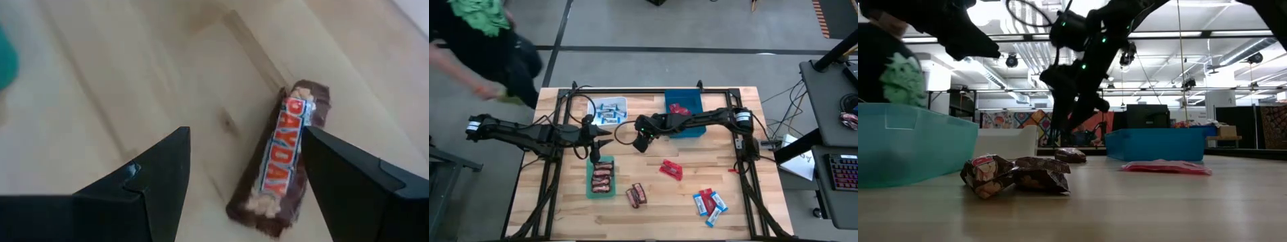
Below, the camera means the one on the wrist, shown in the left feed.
Question: Are the gripper and the lone brown bar near (282,157) aligned to within 2 inches? (yes/no)
Answer: Yes

Question: How far must you still advance to be level with the lone brown bar near (282,157)?
Answer: 1.1 inches

